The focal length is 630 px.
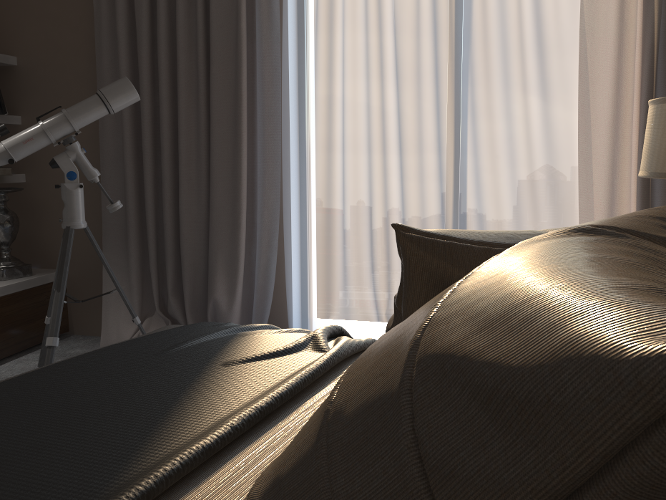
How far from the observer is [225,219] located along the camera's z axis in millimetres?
3241

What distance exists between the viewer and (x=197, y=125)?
3292 millimetres

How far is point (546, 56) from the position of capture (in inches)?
112

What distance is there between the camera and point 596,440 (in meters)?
0.28

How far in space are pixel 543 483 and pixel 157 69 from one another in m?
3.41

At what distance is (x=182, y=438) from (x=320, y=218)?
2292 millimetres

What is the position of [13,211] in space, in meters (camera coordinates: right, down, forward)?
(-1.85, -0.23, 3.85)

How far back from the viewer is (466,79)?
9.88 ft

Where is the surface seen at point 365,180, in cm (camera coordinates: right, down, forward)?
(17, -35, 319)

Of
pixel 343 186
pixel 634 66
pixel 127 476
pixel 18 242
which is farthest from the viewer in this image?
pixel 18 242

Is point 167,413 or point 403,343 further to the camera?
point 167,413

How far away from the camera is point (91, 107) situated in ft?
9.28

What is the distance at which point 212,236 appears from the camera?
10.6 ft

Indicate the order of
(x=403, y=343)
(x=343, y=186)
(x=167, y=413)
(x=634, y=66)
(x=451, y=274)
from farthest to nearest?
(x=343, y=186) → (x=634, y=66) → (x=167, y=413) → (x=451, y=274) → (x=403, y=343)

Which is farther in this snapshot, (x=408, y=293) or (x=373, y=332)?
(x=373, y=332)

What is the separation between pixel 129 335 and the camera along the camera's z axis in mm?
3436

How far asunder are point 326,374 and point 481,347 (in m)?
0.99

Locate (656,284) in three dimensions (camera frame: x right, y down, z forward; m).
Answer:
(0.18, 0.02, 0.33)

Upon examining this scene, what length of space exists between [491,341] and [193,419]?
809 mm

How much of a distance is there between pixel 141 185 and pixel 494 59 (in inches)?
77.3

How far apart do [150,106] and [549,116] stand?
79.5 inches

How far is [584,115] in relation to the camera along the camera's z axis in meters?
2.83

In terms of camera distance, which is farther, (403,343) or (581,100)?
(581,100)
